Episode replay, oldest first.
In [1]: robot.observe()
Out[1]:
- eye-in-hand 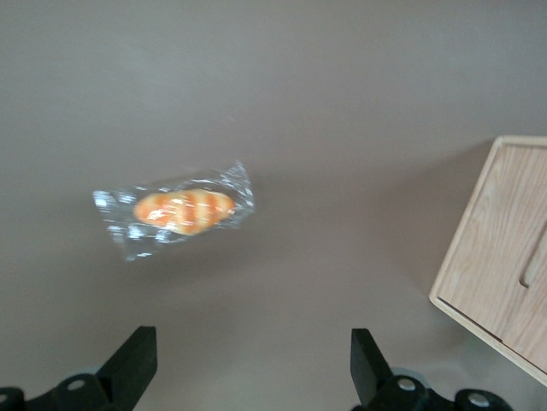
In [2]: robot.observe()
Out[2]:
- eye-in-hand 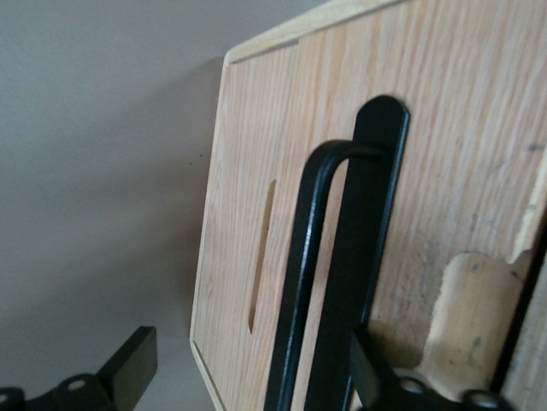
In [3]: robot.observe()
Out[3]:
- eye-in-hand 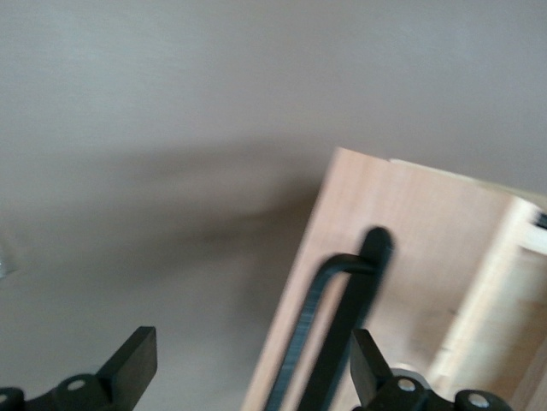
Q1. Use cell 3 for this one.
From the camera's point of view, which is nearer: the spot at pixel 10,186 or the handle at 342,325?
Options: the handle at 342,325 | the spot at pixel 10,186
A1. the handle at 342,325

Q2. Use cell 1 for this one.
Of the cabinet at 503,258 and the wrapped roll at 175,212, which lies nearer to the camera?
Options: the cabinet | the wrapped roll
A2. the wrapped roll

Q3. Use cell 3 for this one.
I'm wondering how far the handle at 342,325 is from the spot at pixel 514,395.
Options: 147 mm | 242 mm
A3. 242 mm

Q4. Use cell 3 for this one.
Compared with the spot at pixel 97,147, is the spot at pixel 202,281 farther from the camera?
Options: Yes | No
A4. Yes

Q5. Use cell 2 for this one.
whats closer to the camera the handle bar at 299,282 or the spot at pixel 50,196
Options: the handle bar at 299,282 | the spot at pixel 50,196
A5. the handle bar at 299,282

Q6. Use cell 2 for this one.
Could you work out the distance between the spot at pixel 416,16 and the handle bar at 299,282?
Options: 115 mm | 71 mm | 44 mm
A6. 115 mm

